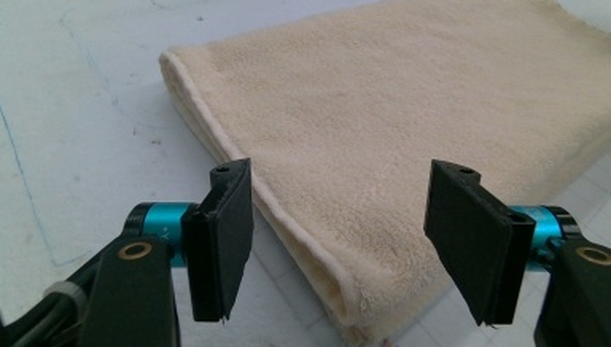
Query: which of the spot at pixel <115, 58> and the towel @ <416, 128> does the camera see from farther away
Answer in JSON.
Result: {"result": "spot at pixel <115, 58>"}
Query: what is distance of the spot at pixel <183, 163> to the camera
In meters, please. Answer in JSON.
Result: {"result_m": 0.181}
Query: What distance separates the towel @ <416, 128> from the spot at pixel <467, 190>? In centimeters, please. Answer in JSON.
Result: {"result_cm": 10.7}
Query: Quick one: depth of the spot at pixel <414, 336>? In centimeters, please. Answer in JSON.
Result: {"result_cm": 13.9}
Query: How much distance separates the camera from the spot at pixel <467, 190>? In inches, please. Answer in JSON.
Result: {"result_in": 3.3}
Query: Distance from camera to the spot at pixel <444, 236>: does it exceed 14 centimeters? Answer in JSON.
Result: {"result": false}
